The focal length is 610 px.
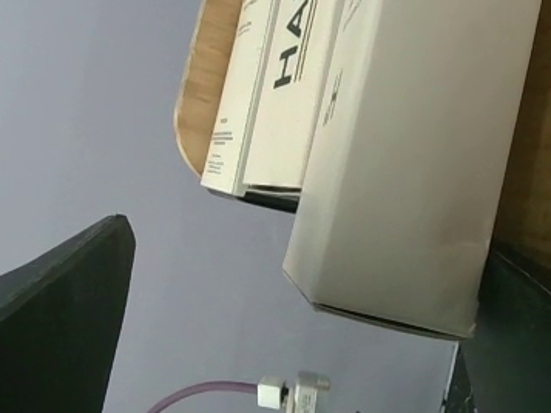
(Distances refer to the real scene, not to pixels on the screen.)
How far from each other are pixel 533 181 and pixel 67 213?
636 millimetres

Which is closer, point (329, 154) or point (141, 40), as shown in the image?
point (329, 154)

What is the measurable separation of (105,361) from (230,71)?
0.567 ft

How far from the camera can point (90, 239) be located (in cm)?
12.7

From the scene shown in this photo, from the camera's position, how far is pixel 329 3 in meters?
0.18

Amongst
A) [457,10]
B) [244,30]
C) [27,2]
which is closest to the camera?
[457,10]

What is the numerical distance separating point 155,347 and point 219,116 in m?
0.53

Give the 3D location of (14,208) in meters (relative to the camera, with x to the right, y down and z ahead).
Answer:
(-0.291, 0.002, 0.681)

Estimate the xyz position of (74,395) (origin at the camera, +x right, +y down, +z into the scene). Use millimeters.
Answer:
(-37, 35, 116)

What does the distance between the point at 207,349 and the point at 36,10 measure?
0.45m

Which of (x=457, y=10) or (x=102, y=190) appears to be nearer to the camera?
(x=457, y=10)

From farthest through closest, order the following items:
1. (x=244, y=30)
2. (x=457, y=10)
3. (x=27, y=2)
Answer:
(x=27, y=2)
(x=244, y=30)
(x=457, y=10)

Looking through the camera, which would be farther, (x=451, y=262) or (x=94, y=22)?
(x=94, y=22)

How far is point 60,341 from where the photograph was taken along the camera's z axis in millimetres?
109

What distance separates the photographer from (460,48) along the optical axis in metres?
0.12

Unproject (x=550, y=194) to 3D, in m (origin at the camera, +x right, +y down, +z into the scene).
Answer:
(0.059, -0.003, 0.129)

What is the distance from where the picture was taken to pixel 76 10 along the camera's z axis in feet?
2.20

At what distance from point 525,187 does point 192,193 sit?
2.032 ft

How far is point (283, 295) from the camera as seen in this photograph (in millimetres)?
785

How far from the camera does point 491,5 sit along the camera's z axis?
0.378ft

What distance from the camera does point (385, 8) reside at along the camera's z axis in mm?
113

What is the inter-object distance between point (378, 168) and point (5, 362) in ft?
0.23

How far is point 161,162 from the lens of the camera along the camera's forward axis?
72.0cm
